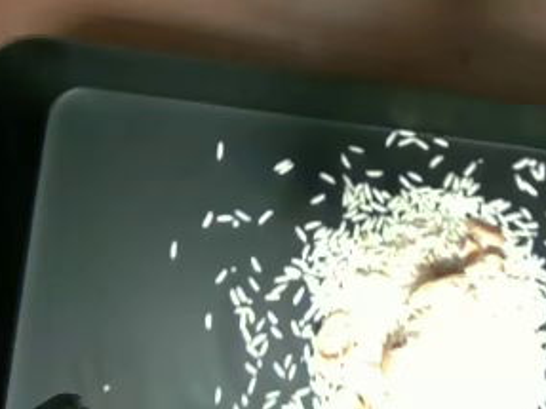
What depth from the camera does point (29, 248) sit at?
0.855ft

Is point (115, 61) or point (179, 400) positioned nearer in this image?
point (115, 61)

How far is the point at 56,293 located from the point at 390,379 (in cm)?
13.8

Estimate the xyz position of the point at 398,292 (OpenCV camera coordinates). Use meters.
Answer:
(0.048, 0.034, 0.234)

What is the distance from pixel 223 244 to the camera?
0.251 metres

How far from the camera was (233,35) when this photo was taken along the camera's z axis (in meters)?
0.255

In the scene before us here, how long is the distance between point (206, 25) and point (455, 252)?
0.445ft

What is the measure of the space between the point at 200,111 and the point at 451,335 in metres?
0.132

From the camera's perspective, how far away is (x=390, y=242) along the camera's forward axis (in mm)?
240

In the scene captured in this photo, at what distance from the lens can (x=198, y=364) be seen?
0.822 feet

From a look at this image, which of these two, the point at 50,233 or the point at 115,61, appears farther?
the point at 50,233

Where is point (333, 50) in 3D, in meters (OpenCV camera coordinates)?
(0.025, -0.062, 0.250)

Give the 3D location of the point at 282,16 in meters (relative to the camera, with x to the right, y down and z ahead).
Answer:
(0.004, -0.077, 0.253)

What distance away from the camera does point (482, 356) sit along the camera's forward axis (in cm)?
22.7

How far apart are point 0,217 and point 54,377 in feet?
0.224

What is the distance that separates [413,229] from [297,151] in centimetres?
5.5

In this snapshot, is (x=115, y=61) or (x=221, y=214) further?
(x=221, y=214)

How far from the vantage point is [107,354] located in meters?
0.256

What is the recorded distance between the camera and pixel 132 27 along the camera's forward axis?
26.1 cm

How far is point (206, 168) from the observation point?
25.2cm

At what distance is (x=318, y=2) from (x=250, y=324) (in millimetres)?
133
